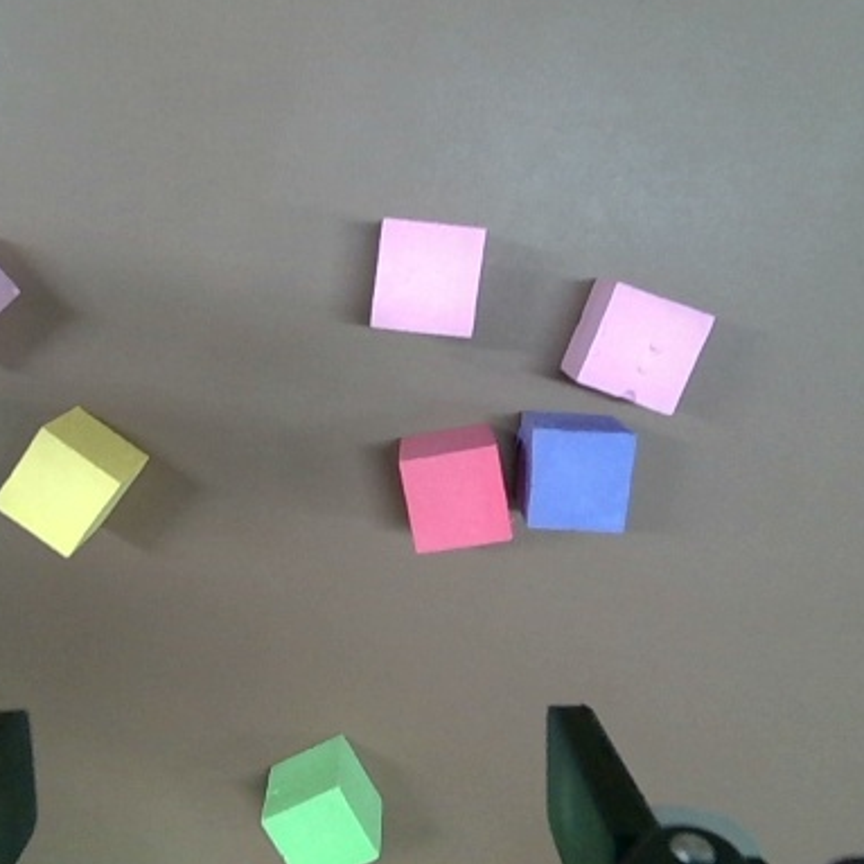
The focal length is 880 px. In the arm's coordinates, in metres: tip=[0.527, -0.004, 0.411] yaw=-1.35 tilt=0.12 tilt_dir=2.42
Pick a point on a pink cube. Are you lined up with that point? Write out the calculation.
Pink cube: pixel (452, 477)
Going straight down, the gripper lands at: (389, 373)
Gap right in the image ~ 0.040 m
Gap up in the image ~ -0.053 m
Image right, in the arm's axes = (cos(yaw), sin(yaw)) = (cos(-1.35), sin(-1.35)) = (0.219, -0.976)
Image up, in the arm's axes = (-sin(yaw), cos(yaw)) = (0.976, 0.219)
Move = gap right * image right + gap up * image up = 0.040 * (0.219, -0.976) + (-0.053) * (0.976, 0.219) = (-0.043, -0.051) m
Goal = tip + move = (0.527, -0.004) + (-0.043, -0.051) = (0.484, -0.055) m
Length of the move = sqrt((-0.043)**2 + (-0.051)**2) = 0.067 m
Lined up (within 0.02 m)? 0.067 >= 0.02, so no
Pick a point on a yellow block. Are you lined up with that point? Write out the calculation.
Yellow block: pixel (77, 470)
Going straight down, the gripper lands at: (389, 373)
Gap right in the image ~ -0.187 m
Gap up in the image ~ -0.049 m
Image right, in the arm's axes = (cos(yaw), sin(yaw)) = (cos(-1.35), sin(-1.35)) = (0.219, -0.976)
Image up, in the arm's axes = (-sin(yaw), cos(yaw)) = (0.976, 0.219)
Move = gap right * image right + gap up * image up = -0.187 * (0.219, -0.976) + (-0.049) * (0.976, 0.219) = (-0.089, 0.172) m
Goal = tip + move = (0.527, -0.004) + (-0.089, 0.172) = (0.438, 0.168) m
Length of the move = sqrt((-0.089)**2 + 0.172**2) = 0.194 m
Lined up (within 0.02 m)? 0.194 >= 0.02, so no
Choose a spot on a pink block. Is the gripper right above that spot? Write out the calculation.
Pink block: pixel (639, 341)
Going straight down, the gripper lands at: (389, 373)
Gap right in the image ~ 0.146 m
Gap up in the image ~ 0.028 m
Image right, in the arm's axes = (cos(yaw), sin(yaw)) = (cos(-1.35), sin(-1.35)) = (0.219, -0.976)
Image up, in the arm's axes = (-sin(yaw), cos(yaw)) = (0.976, 0.219)
Move = gap right * image right + gap up * image up = 0.146 * (0.219, -0.976) + 0.028 * (0.976, 0.219) = (0.059, -0.136) m
Goal = tip + move = (0.527, -0.004) + (0.059, -0.136) = (0.586, -0.140) m
Length of the move = sqrt(0.059**2 + (-0.136)**2) = 0.148 m
Lined up (within 0.02 m)? 0.148 >= 0.02, so no
